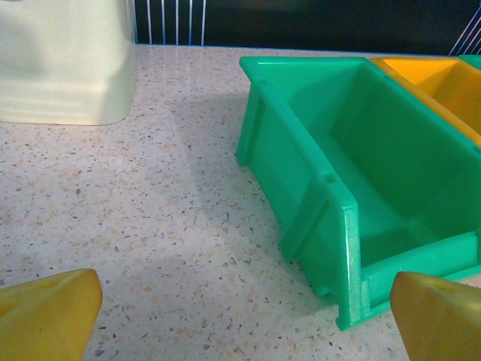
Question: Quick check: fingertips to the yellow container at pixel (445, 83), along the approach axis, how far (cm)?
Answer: The yellow container at pixel (445, 83) is 24.4 cm ahead.

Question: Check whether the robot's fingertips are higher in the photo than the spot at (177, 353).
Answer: Yes.

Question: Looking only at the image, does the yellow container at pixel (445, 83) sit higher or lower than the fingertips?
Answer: In the image, the yellow container at pixel (445, 83) appears higher than the fingertips.

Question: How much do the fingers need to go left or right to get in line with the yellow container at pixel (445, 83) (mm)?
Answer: 203 mm right, roughly.

